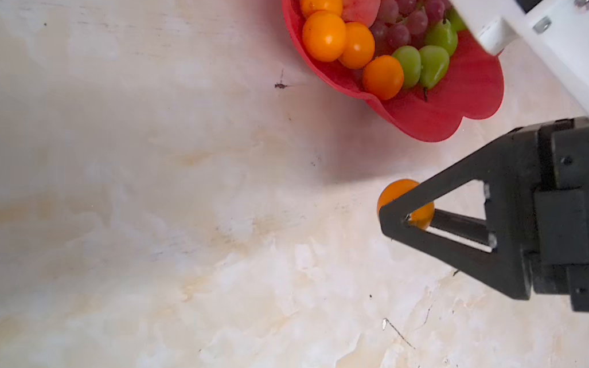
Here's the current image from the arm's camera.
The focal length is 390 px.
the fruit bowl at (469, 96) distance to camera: 323 mm
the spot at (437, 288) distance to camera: 303 mm
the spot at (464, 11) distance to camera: 172 mm
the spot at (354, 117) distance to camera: 311 mm
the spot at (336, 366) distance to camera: 249 mm
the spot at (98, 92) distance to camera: 233 mm
